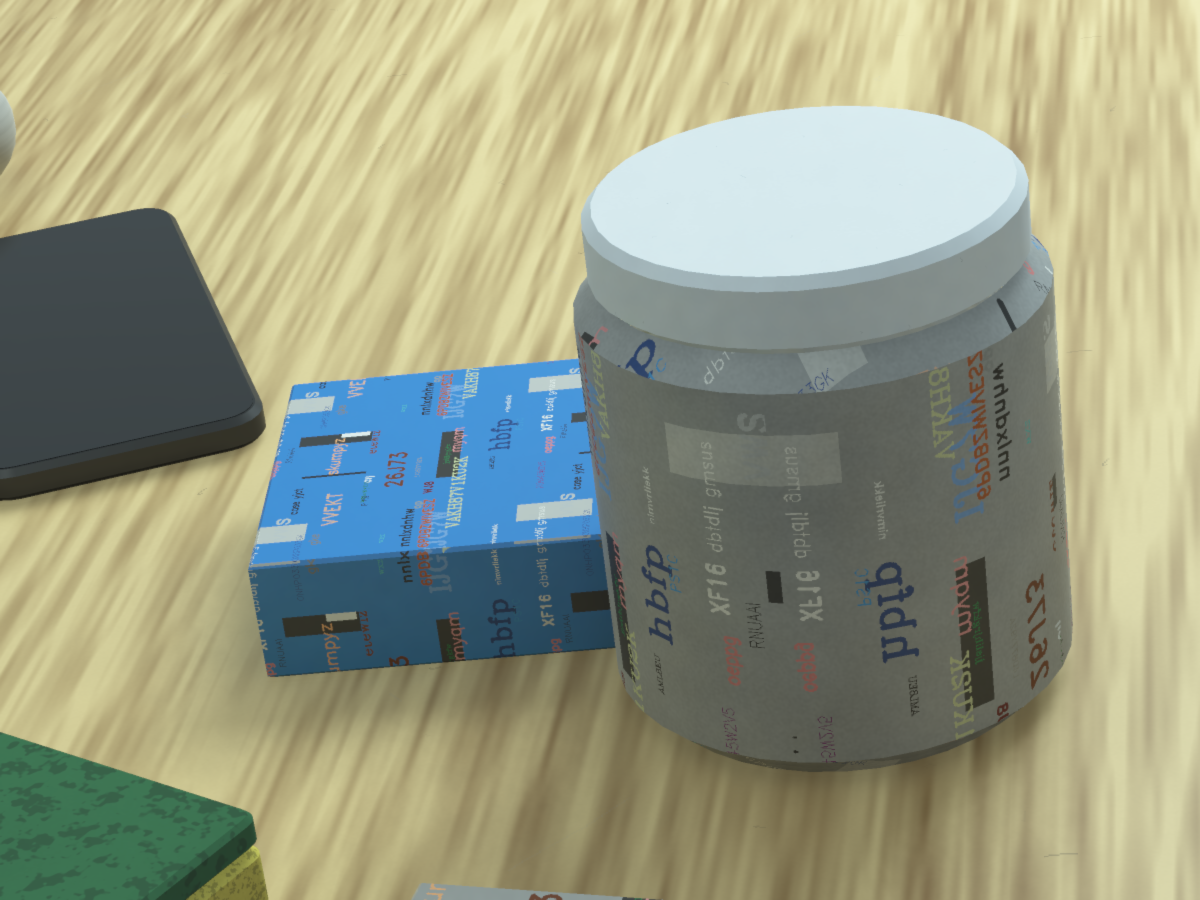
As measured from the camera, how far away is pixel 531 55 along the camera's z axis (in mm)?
979

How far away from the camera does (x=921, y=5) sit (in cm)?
97.9

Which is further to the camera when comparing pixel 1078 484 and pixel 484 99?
pixel 484 99

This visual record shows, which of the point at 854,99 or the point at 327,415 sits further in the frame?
the point at 854,99

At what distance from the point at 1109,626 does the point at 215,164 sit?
1.195 ft

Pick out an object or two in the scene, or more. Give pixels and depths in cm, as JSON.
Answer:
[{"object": "box", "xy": [431, 522], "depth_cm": 66.8}]

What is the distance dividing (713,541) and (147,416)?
0.216m

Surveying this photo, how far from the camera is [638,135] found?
91.3 centimetres

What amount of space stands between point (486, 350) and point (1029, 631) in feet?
0.726

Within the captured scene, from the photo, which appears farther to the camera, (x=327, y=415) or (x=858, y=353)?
(x=327, y=415)

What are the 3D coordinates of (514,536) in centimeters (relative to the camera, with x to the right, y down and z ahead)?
(-1.7, 1.7, 65.9)

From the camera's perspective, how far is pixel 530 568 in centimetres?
65.9

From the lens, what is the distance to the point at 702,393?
58.1 cm

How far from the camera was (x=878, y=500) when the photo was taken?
0.586 metres

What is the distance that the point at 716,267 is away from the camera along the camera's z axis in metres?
0.578

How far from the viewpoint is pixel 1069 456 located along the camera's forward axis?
0.718m

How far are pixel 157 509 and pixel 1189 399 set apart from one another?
0.232 meters

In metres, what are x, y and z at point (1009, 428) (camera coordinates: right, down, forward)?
(0.073, -0.004, 0.594)
